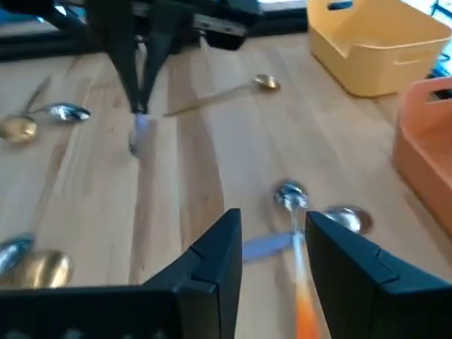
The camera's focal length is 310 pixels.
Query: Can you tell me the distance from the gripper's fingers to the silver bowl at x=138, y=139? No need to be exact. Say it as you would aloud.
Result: thirty-one centimetres
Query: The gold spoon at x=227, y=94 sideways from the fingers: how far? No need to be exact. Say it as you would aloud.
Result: five centimetres left
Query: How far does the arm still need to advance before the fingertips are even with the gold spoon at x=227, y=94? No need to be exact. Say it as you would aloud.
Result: thirty-five centimetres
